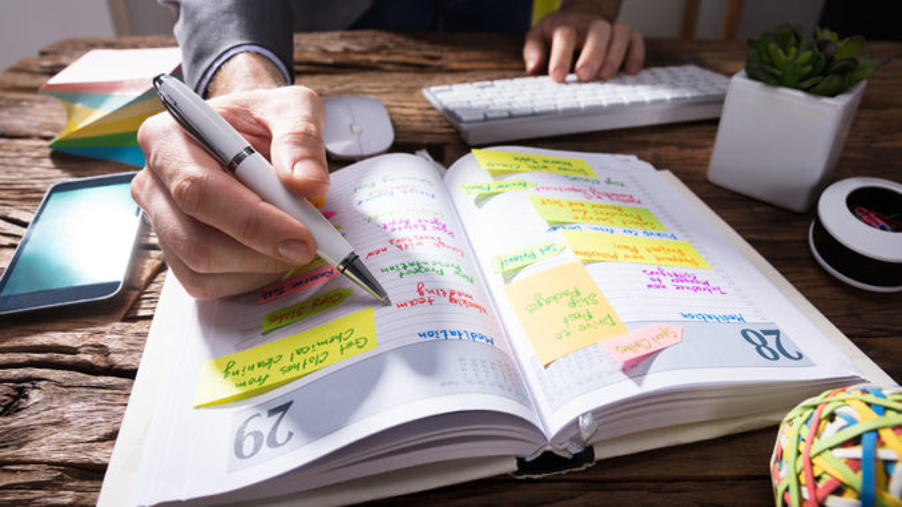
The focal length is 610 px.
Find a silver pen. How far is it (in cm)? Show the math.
Pixel: (262, 178)
Opposite edges: (156, 77), (390, 301)
Size in the image = sqrt((390 - 156)**2 + (301 - 77)**2) = 324 px
Real size ~ 15.0 cm
Distance = focal length * real size / size in the image = 610 * 15.0 / 324 = 28.2 cm
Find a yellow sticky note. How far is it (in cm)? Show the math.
Pixel: (284, 359)
Opposite edges: (194, 393), (374, 326)
Size in the image = sqrt((374 - 194)**2 + (393 - 326)**2) = 192 px
Real size ~ 7.9 cm
Distance = focal length * real size / size in the image = 610 * 7.9 / 192 = 25.1 cm
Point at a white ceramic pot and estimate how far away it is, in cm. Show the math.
Pixel: (780, 141)
Opposite edges: (708, 167), (854, 115)
Size in the image = sqrt((854 - 708)**2 + (167 - 115)**2) = 155 px
Real size ~ 9.1 cm
Distance = focal length * real size / size in the image = 610 * 9.1 / 155 = 35.8 cm
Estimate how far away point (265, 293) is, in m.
0.292
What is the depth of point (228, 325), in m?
0.276
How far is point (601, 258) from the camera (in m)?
0.292
